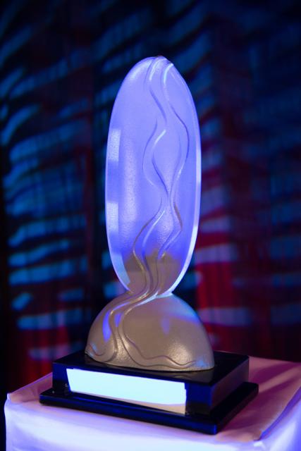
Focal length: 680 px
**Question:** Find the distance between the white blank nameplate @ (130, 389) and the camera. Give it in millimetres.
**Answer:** about 690 millimetres

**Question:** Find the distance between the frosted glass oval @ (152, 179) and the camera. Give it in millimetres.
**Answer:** about 717 millimetres

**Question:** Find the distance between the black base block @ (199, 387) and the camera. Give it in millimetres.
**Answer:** about 656 millimetres

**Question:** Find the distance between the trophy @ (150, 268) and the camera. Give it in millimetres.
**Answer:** about 727 millimetres

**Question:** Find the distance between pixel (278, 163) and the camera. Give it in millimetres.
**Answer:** about 958 millimetres

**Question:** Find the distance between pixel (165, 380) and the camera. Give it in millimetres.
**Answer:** about 668 millimetres

